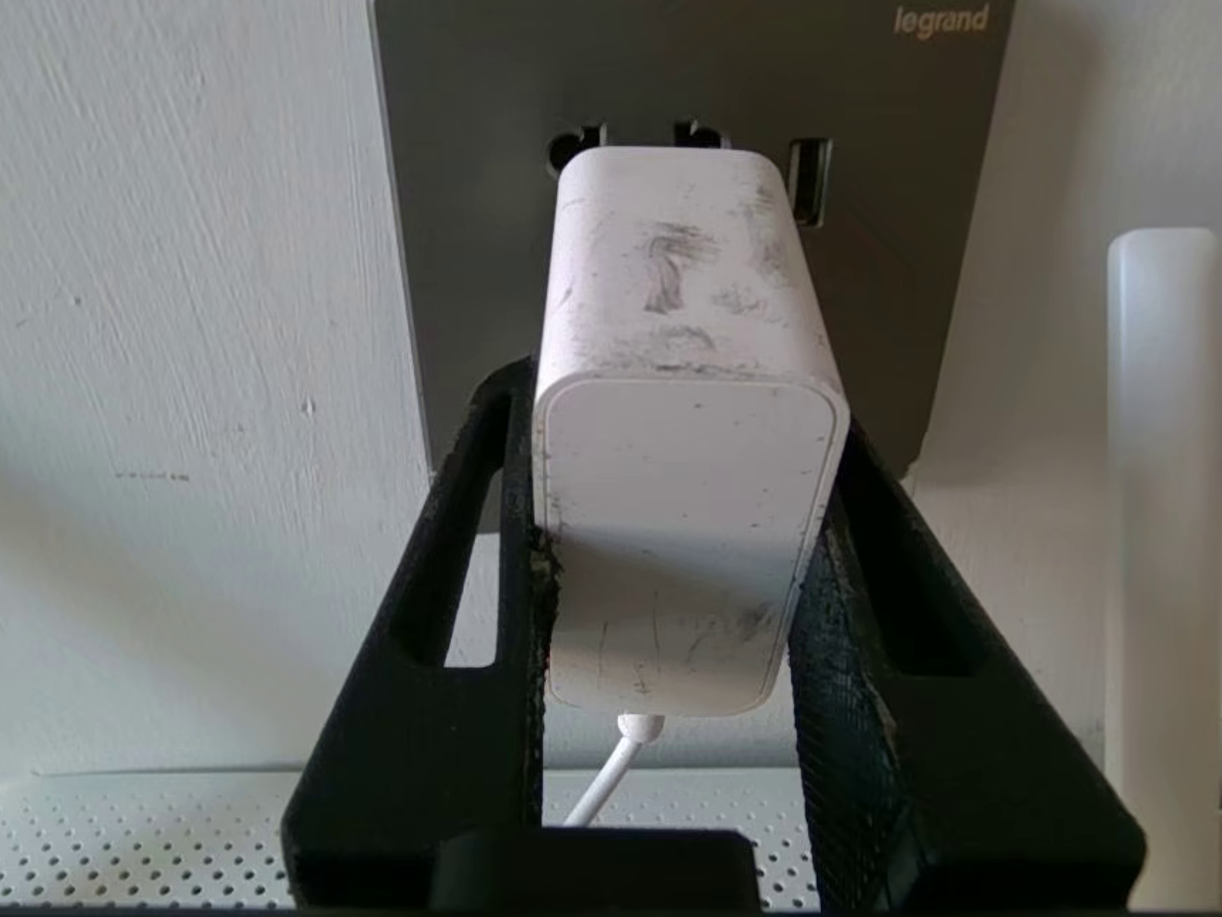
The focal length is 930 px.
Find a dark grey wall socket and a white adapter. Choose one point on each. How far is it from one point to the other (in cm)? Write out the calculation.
Dark grey wall socket: pixel (830, 71), depth: about 12.6 cm
White adapter: pixel (691, 418), depth: about 8.8 cm
Gap across the image: about 5.4 cm
Depth gap = 12.6 - 8.8 = 3.8 cm
Distance = sqrt(gap across the image^2 + depth gap^2) = sqrt(5.4^2 + 3.8^2) = 6.6 cm
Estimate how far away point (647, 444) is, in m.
0.090
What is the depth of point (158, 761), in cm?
20.0
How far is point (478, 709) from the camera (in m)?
0.075
